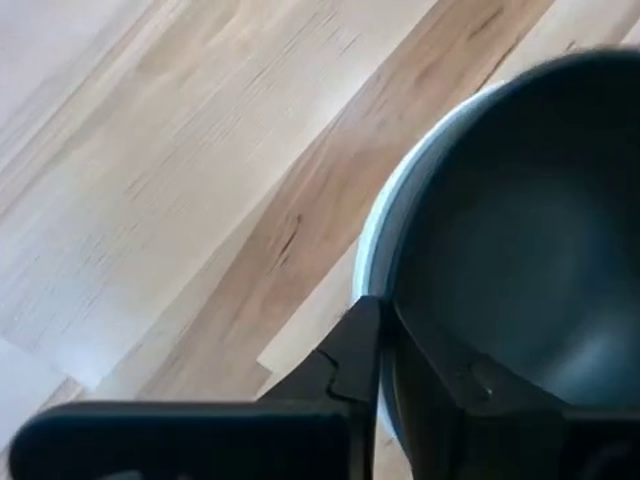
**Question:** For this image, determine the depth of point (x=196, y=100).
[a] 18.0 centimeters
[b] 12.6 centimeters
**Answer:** a

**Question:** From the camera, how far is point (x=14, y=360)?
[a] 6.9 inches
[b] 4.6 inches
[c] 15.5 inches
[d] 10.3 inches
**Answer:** a

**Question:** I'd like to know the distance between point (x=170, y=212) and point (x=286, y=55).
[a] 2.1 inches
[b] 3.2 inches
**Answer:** b

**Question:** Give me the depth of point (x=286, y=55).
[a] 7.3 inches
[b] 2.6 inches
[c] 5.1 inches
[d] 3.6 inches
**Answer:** a

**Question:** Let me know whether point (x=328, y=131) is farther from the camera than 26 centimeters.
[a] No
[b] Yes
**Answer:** a

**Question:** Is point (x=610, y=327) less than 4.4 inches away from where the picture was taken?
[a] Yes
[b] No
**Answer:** b

